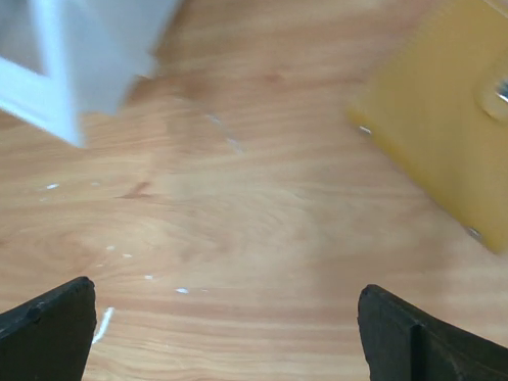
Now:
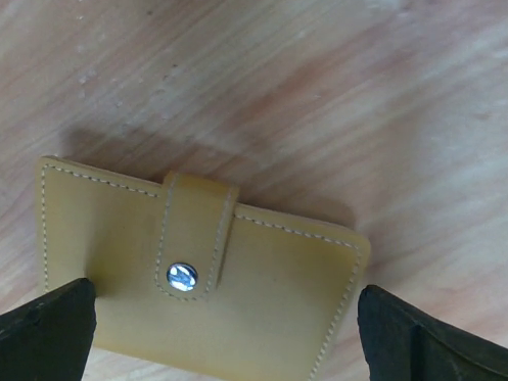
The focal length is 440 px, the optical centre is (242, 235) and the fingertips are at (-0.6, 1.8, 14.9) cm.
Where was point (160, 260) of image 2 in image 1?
[505, 75]
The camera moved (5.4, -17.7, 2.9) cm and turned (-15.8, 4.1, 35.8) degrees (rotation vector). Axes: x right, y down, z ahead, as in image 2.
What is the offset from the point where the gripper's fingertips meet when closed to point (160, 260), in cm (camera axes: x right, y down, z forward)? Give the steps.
In image 1: (505, 75)
Lens distortion: small
With the camera's turn undone = (505, 75) rotated by (15.8, -4.1, -35.8) degrees = (309, -213)
Disparity in y = -213 - 260 = -473 px
Pixels from centre = -213 - 235 = -448 px
Depth = (focal length * move down - pixels from centre * move ahead) / disparity = (440 * (-17.7) - (-448) * 2.9) / (-473) = (-7788 - (-1299.2)) / (-473) = -6488.8 / (-473) = 13.7 cm
Right of the camera = (x - centre x) * depth / focal length = (160 - 242) * 13.7 / 440 = -2.6 cm
Down from the camera = (y - centre y) * depth / focal length = (260 - 235) * 13.7 / 440 = 0.8 cm
From the fingertips = (right, down, depth) - fingertips = (-2.6, 0.8, 13.7) - (-0.6, 1.8, 14.9) = (-2.0, -1.0, -1.2) cm
Between the fingers? maybe
